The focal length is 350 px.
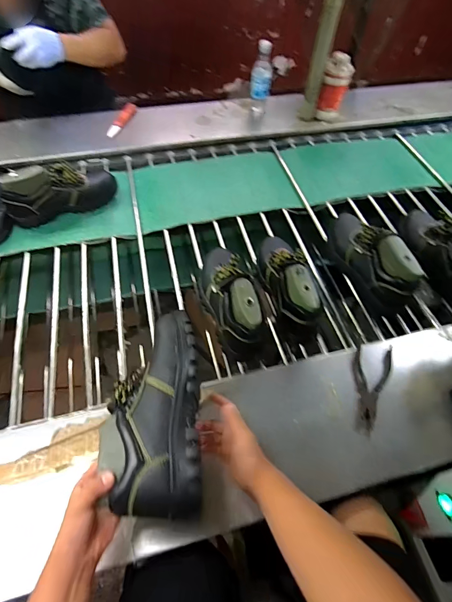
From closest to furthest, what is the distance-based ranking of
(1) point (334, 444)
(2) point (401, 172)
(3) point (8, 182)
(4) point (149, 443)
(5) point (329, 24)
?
(4) point (149, 443) → (1) point (334, 444) → (3) point (8, 182) → (5) point (329, 24) → (2) point (401, 172)

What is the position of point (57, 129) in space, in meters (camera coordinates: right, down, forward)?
(-0.665, -0.678, 1.374)

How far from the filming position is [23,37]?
1.099m

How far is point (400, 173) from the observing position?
4.054 feet

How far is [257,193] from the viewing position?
3.631 ft

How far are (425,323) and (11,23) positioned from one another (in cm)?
168.1

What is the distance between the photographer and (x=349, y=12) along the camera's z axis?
1524 millimetres

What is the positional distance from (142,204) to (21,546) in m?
0.843

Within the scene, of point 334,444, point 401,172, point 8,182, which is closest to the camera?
point 334,444

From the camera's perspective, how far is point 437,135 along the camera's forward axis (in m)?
1.395

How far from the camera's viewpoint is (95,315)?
48.11 inches

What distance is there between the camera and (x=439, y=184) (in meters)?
1.207

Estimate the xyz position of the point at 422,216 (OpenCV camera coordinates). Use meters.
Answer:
(0.537, -0.229, 0.949)

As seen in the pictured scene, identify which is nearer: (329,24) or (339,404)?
(339,404)

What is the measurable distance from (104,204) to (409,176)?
103.4 cm

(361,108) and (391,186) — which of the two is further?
(361,108)

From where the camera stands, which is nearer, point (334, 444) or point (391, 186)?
point (334, 444)

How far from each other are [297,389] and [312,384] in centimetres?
3.7

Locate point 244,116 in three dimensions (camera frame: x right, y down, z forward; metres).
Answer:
(0.074, -0.720, 1.353)

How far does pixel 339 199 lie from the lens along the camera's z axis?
110.3 cm

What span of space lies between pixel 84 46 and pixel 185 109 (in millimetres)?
430

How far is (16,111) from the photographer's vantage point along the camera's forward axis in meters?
1.569

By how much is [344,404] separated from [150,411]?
14.95 inches
